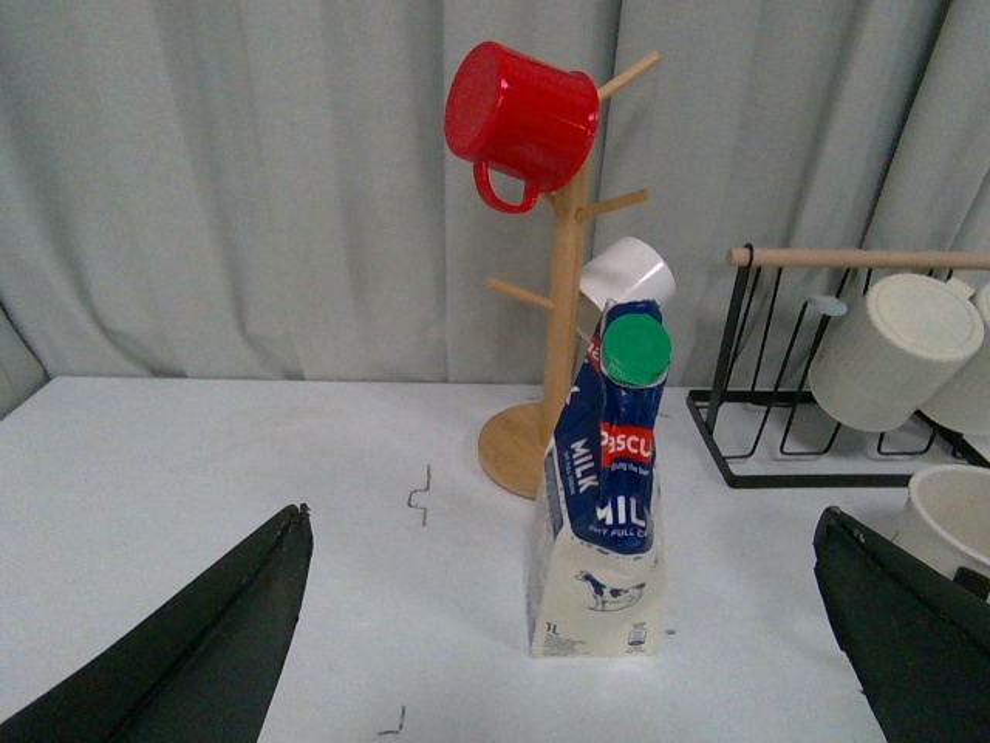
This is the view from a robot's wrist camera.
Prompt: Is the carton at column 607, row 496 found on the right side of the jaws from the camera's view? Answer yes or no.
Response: Yes.

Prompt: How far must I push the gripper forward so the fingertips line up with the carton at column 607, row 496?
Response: 13.8 cm.

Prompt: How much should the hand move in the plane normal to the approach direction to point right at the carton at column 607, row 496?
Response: Right: 4.2 cm, down: 11.5 cm.

